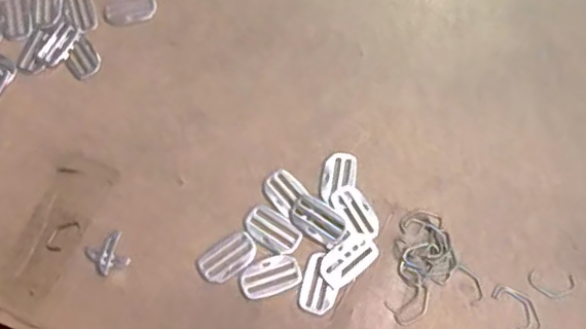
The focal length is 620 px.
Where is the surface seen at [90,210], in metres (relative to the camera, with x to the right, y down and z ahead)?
(-0.161, 0.036, 0.493)

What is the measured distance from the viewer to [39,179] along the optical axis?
50.3cm

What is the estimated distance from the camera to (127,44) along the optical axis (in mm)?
548

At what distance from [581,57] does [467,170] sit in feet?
0.505

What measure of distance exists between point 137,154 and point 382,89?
210 mm

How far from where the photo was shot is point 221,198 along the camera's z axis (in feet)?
1.618

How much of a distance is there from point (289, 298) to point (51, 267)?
185 millimetres

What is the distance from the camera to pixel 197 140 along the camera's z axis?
1.673 ft

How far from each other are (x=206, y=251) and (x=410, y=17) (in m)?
0.268

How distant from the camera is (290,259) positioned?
47.5cm

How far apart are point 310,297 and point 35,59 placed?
1.033 feet

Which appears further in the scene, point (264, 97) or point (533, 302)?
point (264, 97)

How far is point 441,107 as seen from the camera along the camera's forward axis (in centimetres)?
51.6

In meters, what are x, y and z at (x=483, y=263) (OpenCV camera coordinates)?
(0.145, 0.076, 0.473)

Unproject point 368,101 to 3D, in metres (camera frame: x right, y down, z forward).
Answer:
(0.063, -0.053, 0.518)

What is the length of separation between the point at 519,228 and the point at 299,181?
175 millimetres

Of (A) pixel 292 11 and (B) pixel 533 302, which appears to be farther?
(A) pixel 292 11

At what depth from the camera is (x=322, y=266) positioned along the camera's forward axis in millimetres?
470

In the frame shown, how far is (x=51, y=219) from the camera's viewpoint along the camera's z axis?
490mm

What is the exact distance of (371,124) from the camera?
51.1cm
